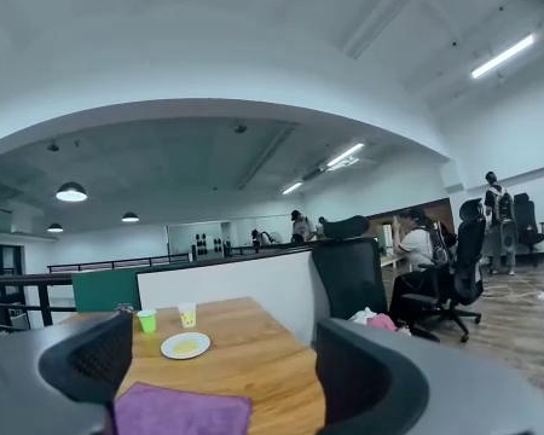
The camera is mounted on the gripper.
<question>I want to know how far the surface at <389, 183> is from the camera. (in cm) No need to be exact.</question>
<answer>about 471 cm</answer>
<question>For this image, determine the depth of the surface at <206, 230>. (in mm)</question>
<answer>about 5498 mm</answer>
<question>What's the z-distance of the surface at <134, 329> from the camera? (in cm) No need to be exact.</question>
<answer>about 52 cm</answer>
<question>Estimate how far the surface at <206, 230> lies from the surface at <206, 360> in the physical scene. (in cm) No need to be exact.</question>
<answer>about 545 cm</answer>
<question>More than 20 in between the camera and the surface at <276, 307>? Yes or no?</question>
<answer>yes</answer>
